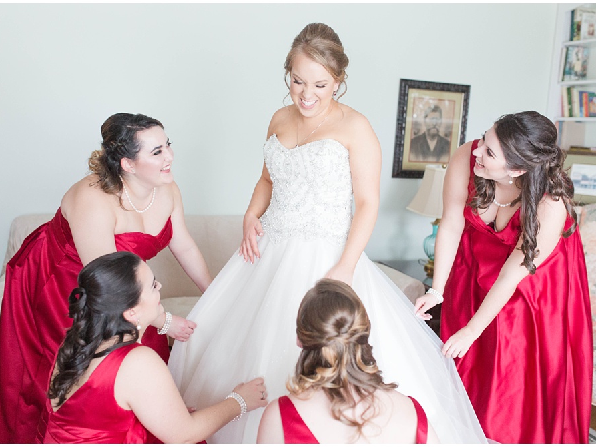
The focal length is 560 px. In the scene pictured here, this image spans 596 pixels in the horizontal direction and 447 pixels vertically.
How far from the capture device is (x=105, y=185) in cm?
194

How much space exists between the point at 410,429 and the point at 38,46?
9.43ft

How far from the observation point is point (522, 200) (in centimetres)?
178

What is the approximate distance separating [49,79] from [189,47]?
2.63ft

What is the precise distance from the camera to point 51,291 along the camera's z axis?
204cm

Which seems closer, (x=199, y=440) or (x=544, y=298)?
(x=199, y=440)

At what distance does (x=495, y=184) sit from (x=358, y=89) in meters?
2.05

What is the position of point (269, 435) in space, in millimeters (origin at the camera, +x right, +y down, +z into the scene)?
(-62, 466, 1235)

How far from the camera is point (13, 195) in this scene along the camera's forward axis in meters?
3.24

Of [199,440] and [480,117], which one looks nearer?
[199,440]

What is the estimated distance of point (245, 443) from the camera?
1610mm

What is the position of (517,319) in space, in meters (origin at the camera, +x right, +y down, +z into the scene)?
(0.77, 0.34, 1.95)

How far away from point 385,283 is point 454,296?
12.3 inches

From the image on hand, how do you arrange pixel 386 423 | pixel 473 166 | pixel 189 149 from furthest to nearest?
pixel 189 149
pixel 473 166
pixel 386 423

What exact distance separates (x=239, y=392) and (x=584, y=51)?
12.9 feet

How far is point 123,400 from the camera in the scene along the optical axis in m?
1.36

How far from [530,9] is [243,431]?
383cm

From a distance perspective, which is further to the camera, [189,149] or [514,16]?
[514,16]

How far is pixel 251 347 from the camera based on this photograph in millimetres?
1710

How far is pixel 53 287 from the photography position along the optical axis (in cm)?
205

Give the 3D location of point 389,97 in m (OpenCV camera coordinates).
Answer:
(0.63, -0.87, 3.86)

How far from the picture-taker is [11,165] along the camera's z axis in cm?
319

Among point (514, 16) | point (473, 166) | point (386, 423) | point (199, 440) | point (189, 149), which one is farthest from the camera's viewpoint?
point (514, 16)
